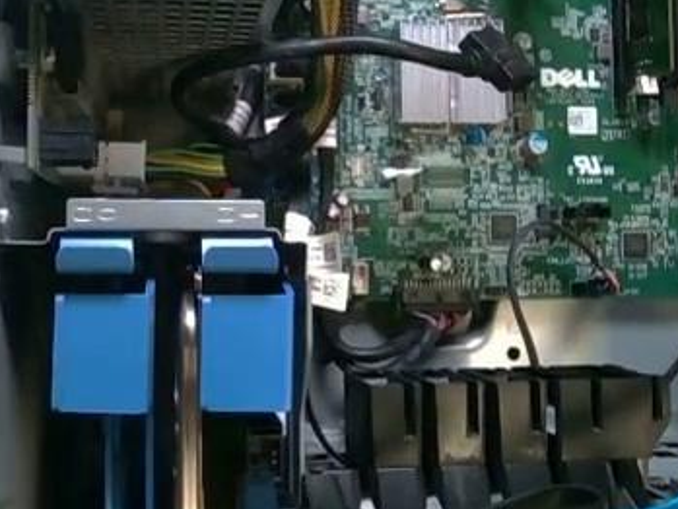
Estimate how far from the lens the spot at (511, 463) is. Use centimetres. I'd say 25.1 centimetres.
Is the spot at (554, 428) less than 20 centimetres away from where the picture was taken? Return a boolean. False
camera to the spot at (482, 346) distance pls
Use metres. The depth is 0.344 metres.
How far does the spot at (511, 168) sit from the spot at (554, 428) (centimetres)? Best guess: 11.8 centimetres.
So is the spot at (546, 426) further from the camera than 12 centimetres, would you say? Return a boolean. True
